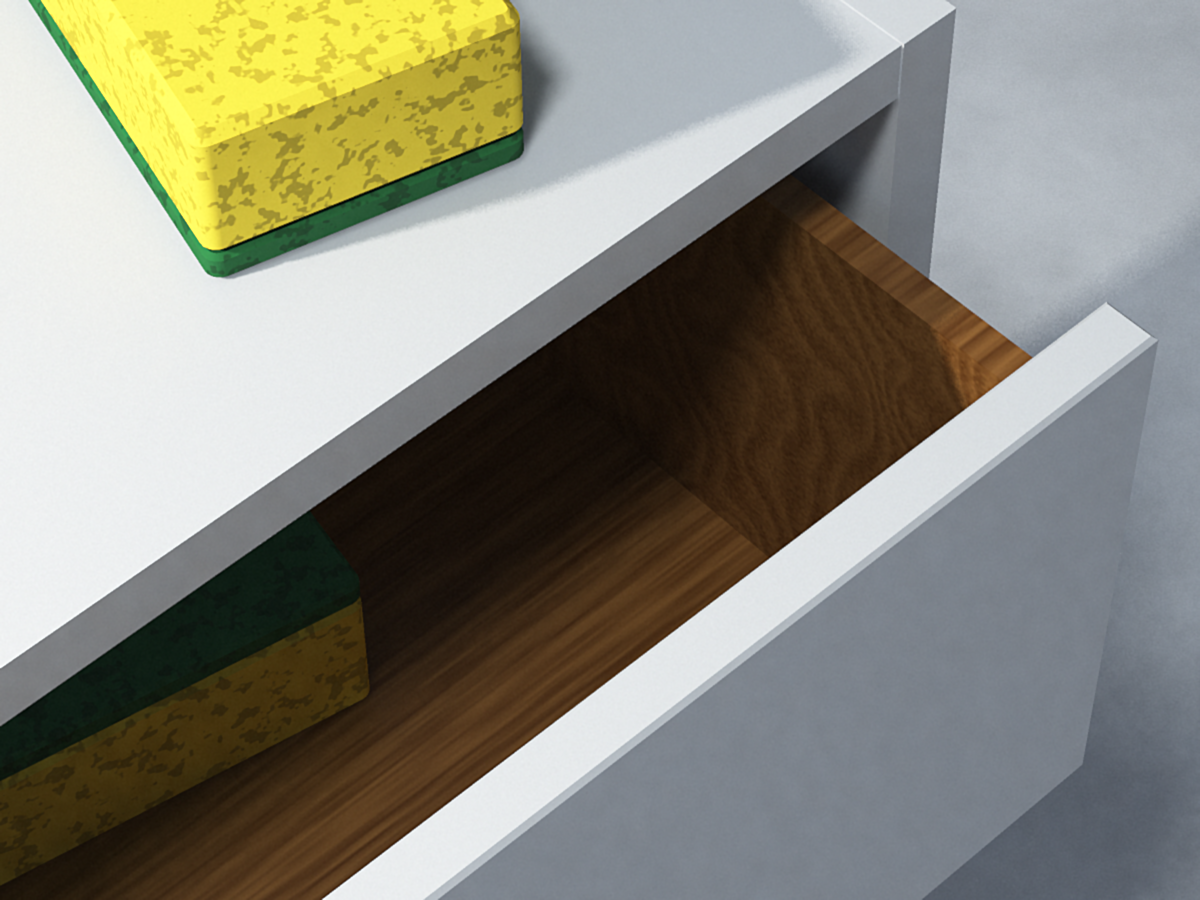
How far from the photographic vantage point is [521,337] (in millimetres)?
602

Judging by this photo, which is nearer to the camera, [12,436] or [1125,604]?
[12,436]

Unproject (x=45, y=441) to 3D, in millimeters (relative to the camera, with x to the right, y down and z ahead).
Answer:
(-90, -1, 578)

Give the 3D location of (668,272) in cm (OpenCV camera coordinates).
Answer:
(1.4, -3.6, 71.1)

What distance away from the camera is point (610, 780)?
1.840 feet

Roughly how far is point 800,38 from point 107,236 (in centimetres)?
12.9

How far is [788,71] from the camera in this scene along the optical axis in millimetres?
631

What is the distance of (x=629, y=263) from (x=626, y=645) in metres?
0.140

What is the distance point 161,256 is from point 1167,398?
63.6 cm

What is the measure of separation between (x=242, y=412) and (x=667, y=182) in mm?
87

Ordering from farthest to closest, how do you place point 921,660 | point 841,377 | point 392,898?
point 841,377 → point 921,660 → point 392,898

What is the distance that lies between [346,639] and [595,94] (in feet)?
0.444

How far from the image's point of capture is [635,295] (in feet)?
2.385

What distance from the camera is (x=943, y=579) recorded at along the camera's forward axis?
1.994 feet

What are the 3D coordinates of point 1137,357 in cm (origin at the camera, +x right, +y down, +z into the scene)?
(9.2, -1.6, 61.0)

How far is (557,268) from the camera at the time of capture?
601mm

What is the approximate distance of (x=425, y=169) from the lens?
608mm

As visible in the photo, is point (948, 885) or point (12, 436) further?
point (948, 885)

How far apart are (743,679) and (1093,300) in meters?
0.658

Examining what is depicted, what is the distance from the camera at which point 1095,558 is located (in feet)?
2.140

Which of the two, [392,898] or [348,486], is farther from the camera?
[348,486]

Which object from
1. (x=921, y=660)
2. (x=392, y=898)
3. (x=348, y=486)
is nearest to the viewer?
(x=392, y=898)

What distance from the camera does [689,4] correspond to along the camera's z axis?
641mm
